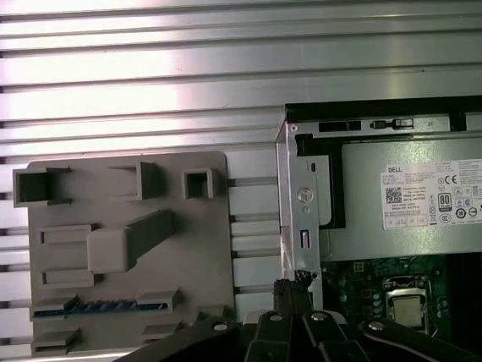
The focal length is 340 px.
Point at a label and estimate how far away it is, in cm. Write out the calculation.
Pixel: (453, 192)
Opposite edges: (437, 162), (441, 225)
Size in pixels = √((441 - 437)² + (225 - 162)²) = 63 px
Physical size ≈ 4.1 cm
Depth = focal length × physical size / size in pixels = 340 × 4.1 / 63 = 22.1 cm
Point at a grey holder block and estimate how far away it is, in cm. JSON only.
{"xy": [36, 189], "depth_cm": 34.8}
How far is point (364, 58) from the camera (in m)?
0.38
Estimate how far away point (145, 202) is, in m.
0.36
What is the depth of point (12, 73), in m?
0.37
